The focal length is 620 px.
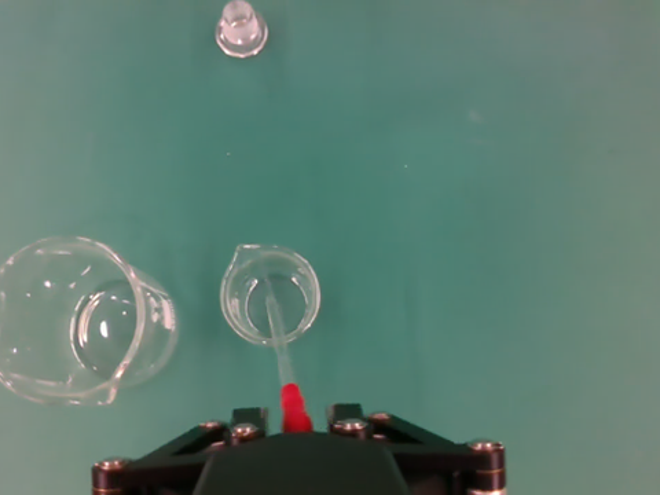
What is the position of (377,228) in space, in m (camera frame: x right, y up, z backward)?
(0.034, 0.013, -0.445)

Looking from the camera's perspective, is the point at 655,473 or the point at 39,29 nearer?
the point at 655,473

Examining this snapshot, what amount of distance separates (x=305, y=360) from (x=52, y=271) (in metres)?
0.189

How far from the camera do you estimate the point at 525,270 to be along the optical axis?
1.451 ft

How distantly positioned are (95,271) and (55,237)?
3.9 cm

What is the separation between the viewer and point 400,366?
1.402 feet

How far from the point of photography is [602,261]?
444 mm

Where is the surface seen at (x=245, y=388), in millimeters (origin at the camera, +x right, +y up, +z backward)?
(-58, -97, -422)

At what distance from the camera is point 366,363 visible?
42.7cm

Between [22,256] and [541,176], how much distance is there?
374 millimetres

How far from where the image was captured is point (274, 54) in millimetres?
468

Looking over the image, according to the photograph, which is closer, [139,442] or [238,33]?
[139,442]

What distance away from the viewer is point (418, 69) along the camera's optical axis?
1.535 feet

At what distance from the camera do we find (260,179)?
1.476 feet

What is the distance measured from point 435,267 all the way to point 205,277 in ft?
0.533

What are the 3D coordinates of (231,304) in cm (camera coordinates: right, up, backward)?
(-6.5, -3.8, -40.7)

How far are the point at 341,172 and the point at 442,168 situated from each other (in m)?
0.073

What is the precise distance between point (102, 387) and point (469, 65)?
0.350 m

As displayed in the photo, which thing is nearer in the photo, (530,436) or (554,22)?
(530,436)

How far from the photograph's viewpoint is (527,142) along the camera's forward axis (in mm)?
459

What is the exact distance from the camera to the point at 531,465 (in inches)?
16.47
